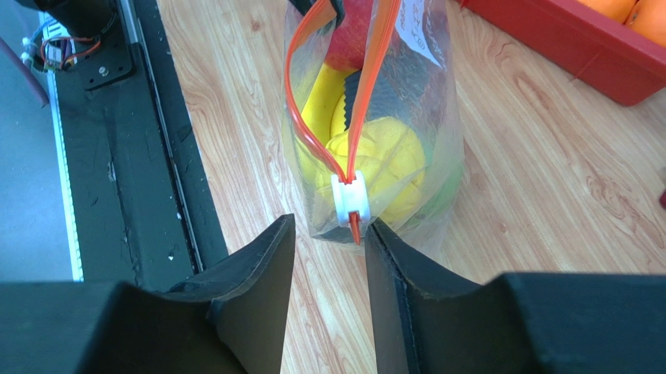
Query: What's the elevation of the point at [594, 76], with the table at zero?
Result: 2.0 centimetres
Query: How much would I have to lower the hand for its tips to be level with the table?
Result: 18.8 centimetres
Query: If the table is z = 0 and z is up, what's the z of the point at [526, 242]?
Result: 0.0 centimetres
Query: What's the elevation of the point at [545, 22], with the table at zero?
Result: 4.7 centimetres
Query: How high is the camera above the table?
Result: 33.5 centimetres
